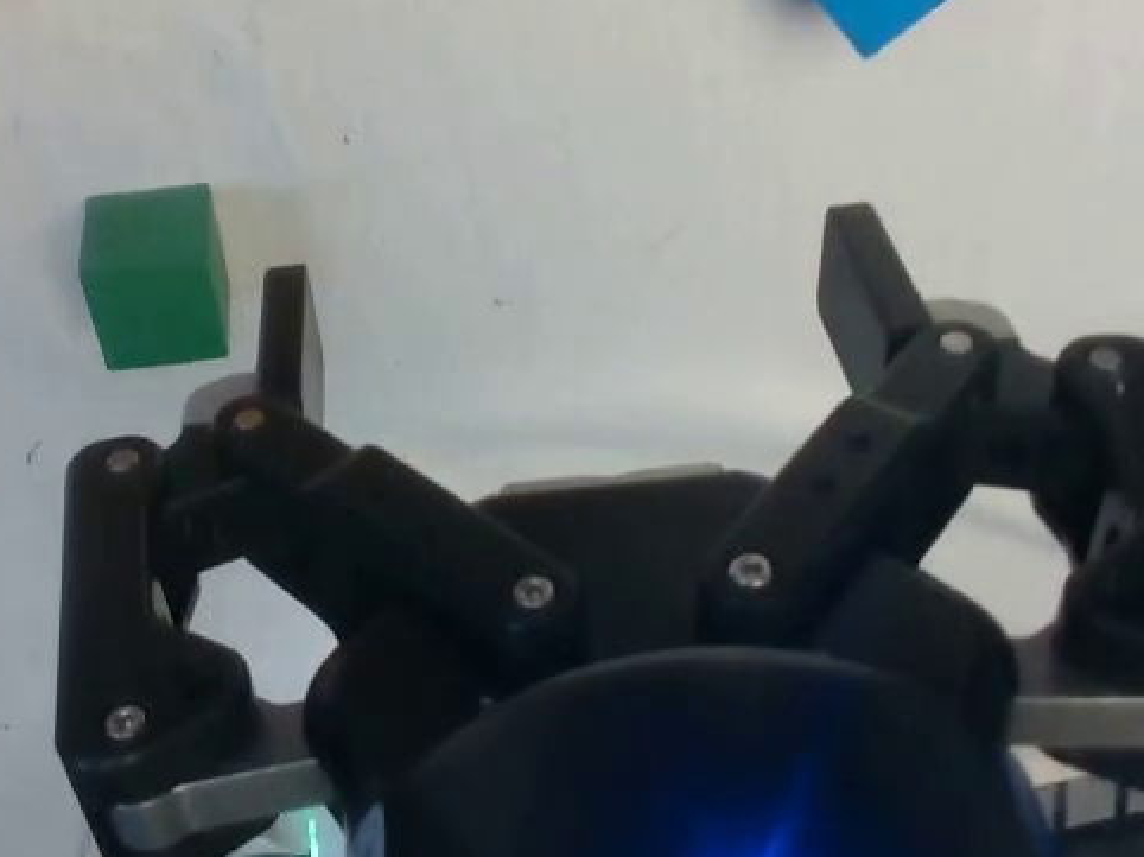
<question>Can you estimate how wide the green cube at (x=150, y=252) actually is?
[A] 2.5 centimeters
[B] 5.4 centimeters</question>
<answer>B</answer>
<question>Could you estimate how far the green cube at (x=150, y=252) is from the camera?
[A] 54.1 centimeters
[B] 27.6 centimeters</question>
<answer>A</answer>
